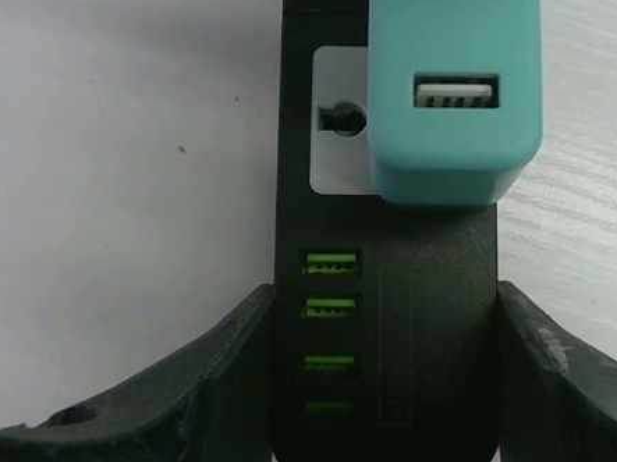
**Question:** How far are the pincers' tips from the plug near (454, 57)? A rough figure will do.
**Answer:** 8 cm

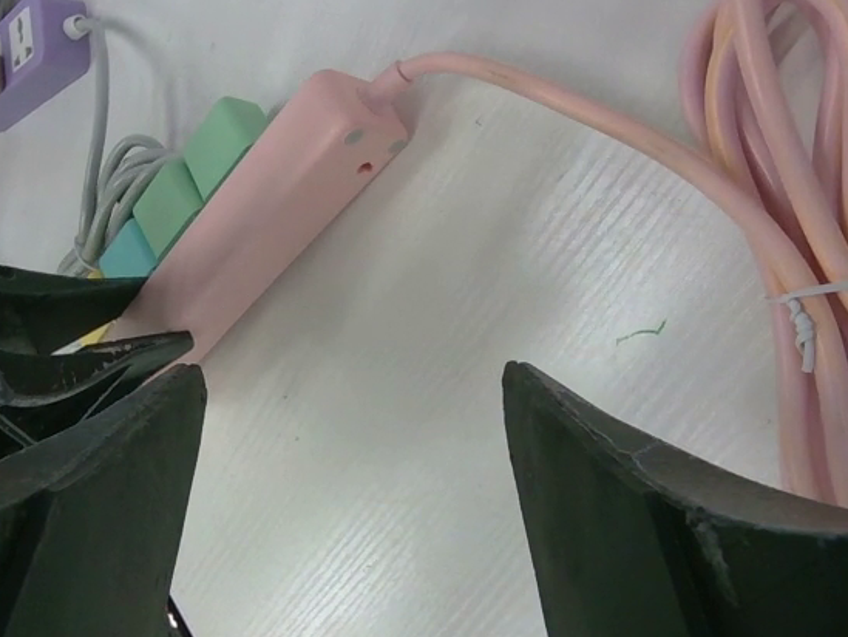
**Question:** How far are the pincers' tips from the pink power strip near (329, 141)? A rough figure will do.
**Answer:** 12 cm

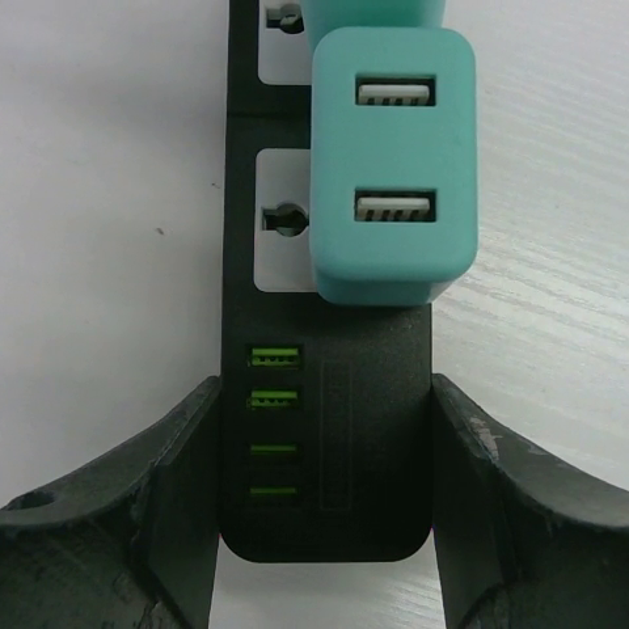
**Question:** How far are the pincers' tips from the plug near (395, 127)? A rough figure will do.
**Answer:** 8 cm

